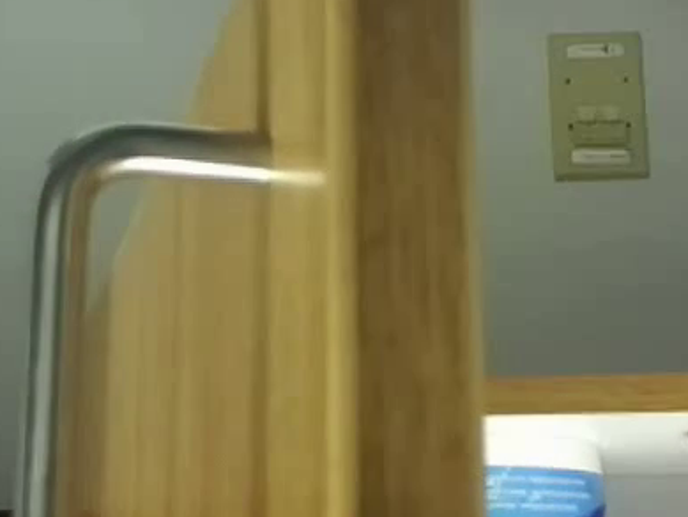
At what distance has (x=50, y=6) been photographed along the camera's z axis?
41.12 inches

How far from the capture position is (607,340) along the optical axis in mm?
928

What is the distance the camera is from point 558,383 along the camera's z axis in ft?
1.94

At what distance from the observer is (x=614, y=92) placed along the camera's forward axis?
98.1 cm

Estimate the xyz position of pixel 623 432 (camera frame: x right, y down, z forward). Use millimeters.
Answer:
(135, 84, 618)

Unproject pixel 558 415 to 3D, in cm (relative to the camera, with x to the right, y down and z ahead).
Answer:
(9.8, 7.1, 58.4)

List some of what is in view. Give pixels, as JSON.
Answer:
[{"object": "wooden cabinet door", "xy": [409, 243]}]

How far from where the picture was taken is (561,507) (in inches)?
24.69

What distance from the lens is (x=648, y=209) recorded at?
0.95 metres

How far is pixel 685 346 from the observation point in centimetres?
92.3

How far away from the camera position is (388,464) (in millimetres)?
151
